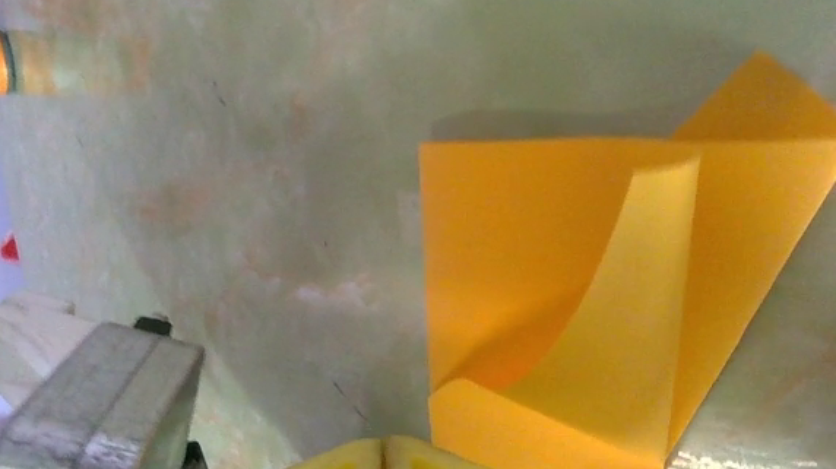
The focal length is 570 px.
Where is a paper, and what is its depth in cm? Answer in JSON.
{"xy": [604, 269], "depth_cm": 10.7}
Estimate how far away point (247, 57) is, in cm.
19.3
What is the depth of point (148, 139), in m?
0.271
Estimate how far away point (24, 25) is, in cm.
41.2
